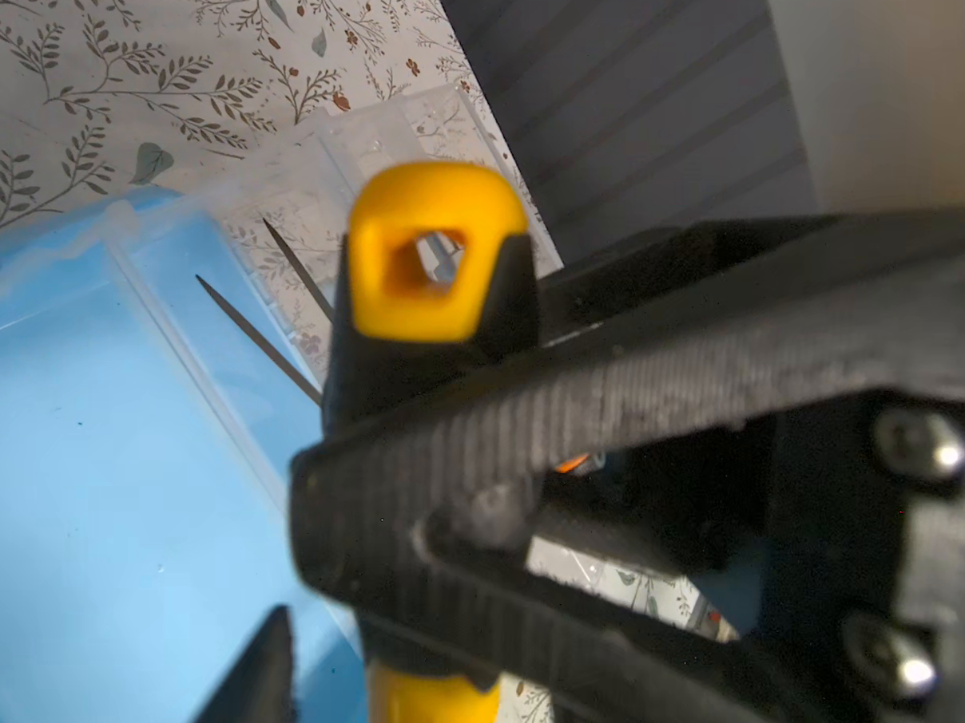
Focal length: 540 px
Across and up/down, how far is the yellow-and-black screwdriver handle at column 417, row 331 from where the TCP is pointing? Needs 0.0 inches right and 2.3 inches up to point at the yellow-and-black screwdriver handle at column 417, row 331.
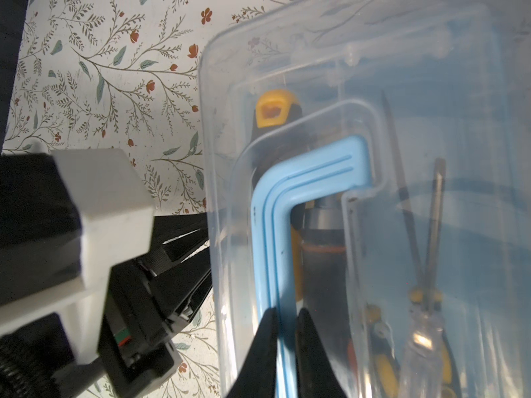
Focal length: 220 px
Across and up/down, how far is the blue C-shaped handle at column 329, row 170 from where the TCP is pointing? Needs 0.7 inches right and 2.2 inches up to point at the blue C-shaped handle at column 329, row 170.
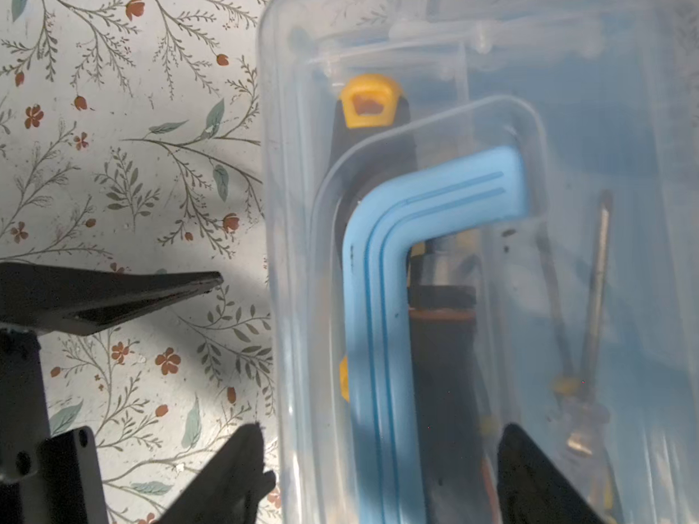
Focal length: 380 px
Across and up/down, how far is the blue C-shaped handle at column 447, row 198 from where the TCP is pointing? Needs 0.8 inches right and 1.9 inches up to point at the blue C-shaped handle at column 447, row 198.
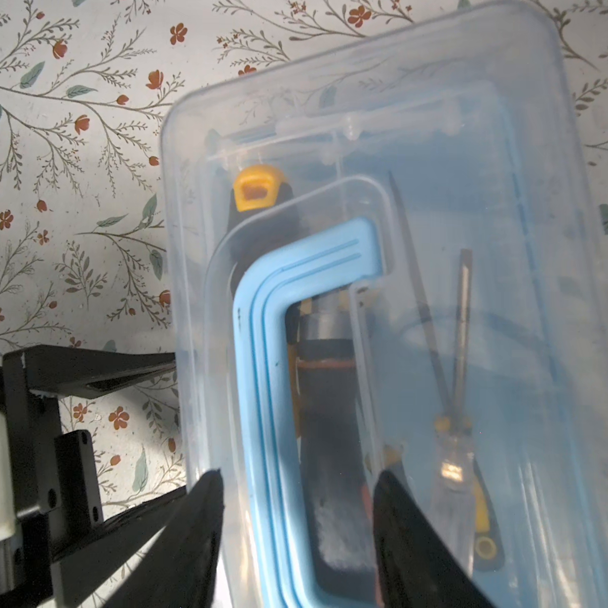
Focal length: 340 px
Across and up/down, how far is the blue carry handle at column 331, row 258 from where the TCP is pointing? Needs 0.5 inches right and 1.9 inches up to point at the blue carry handle at column 331, row 258.
